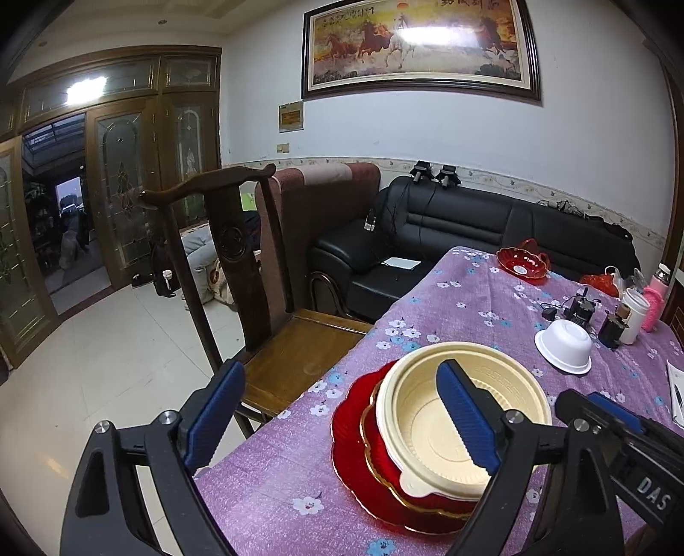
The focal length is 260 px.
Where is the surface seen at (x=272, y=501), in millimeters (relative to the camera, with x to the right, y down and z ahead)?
(-61, 191, 173)

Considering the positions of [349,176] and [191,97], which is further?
[191,97]

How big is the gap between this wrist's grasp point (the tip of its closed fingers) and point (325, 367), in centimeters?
60.6

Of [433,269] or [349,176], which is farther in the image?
[349,176]

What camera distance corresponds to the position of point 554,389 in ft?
0.900

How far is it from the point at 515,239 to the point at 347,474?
1515 mm

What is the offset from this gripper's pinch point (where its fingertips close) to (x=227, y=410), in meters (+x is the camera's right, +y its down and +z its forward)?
(-0.043, 0.011, -0.045)

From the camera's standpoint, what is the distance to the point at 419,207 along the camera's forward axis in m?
1.536

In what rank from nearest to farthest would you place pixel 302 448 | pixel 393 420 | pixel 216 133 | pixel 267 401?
pixel 393 420 → pixel 302 448 → pixel 267 401 → pixel 216 133

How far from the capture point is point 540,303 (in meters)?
0.478

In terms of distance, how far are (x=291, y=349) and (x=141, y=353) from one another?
1330mm

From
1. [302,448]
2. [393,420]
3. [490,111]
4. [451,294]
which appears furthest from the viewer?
[490,111]

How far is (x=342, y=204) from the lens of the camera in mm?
1542

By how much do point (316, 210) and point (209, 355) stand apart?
3.301 ft

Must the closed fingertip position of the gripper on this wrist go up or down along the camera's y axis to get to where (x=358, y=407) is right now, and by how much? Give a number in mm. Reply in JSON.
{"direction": "down", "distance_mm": 79}

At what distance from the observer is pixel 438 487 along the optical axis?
116 mm

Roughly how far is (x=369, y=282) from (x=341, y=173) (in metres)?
0.687

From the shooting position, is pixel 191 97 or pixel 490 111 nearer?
pixel 490 111

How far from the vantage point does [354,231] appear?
60.89 inches

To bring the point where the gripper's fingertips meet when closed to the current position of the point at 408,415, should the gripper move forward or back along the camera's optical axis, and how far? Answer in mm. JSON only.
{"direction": "forward", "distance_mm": 62}

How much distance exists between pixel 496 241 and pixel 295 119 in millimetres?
1973

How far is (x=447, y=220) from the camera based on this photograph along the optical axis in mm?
1465

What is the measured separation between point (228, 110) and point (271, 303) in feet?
8.416

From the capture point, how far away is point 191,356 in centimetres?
137.5

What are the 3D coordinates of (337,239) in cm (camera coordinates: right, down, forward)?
(-2.3, -27.1, 143.3)

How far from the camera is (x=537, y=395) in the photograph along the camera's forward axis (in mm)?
167

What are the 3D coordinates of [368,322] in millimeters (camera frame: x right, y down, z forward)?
(139, 172, 1348)
